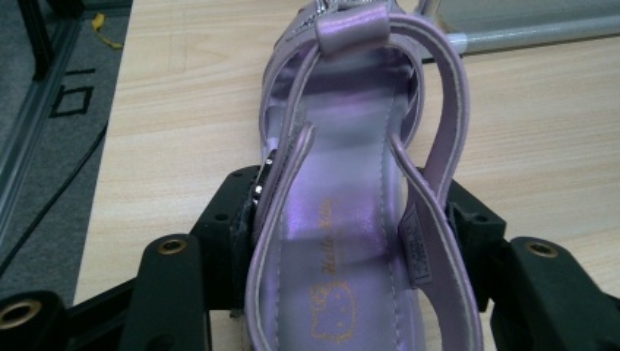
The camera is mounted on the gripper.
pixel (571, 209) compared to pixel (242, 202), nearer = pixel (242, 202)
pixel (388, 239) compared to pixel (571, 154), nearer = pixel (388, 239)
pixel (16, 208) compared to pixel (145, 271), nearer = pixel (145, 271)
viewer distance to pixel (228, 97) (centimetres) = 17
